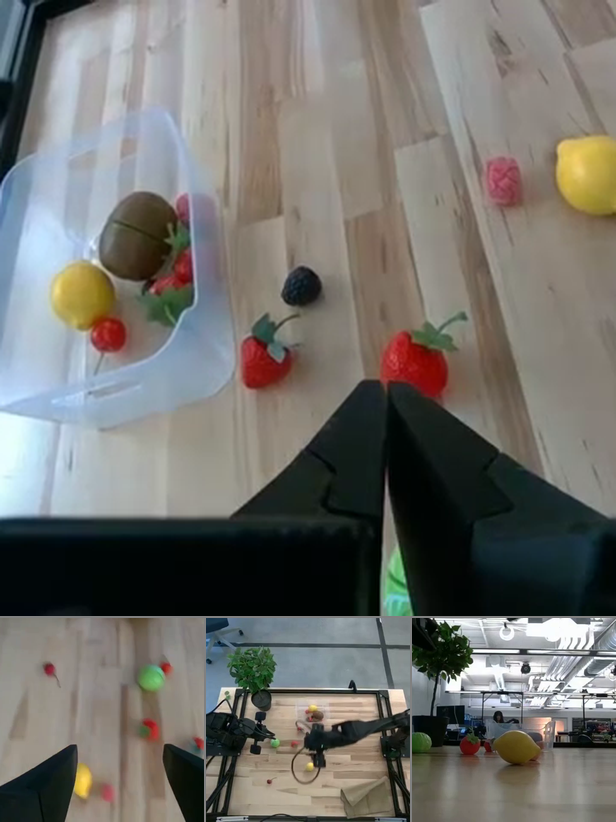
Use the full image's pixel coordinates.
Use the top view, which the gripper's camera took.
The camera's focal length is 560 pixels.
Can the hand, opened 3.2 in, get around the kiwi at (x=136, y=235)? Yes.
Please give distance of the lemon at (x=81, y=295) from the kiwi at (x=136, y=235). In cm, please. 5.6 cm.
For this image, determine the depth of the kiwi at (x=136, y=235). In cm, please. 38.3 cm.
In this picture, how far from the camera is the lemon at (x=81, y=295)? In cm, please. 38.2 cm.
